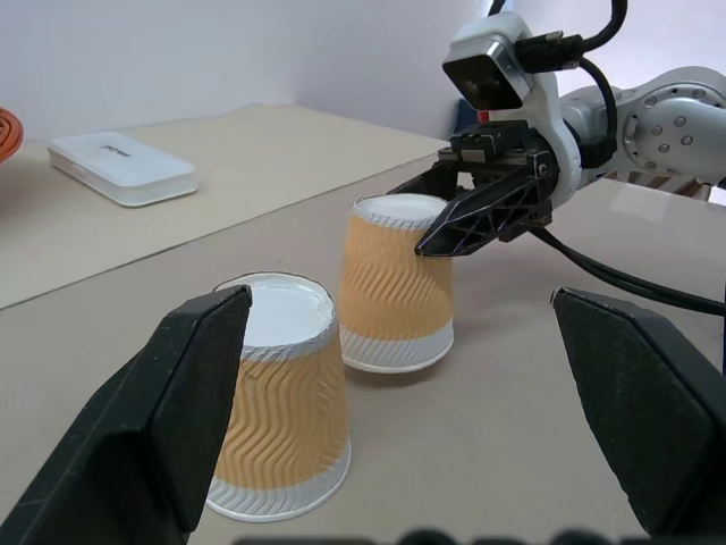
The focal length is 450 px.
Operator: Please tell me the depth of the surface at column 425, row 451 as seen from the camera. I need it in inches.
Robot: 8.6 in
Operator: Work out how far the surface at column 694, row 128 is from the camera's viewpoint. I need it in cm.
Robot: 26.8 cm
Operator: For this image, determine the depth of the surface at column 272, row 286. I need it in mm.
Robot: 183 mm
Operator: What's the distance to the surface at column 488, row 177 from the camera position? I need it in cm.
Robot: 27.8 cm
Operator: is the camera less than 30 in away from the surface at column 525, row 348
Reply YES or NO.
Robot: YES
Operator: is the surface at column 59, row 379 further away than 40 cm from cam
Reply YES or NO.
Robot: NO
